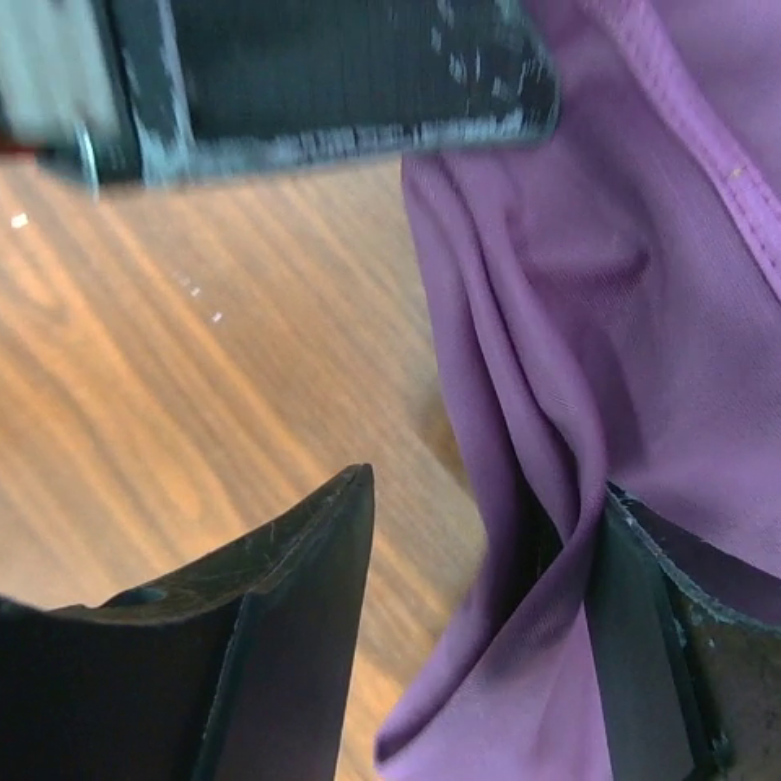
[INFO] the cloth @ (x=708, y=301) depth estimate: 12.6 cm
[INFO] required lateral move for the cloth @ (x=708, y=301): right
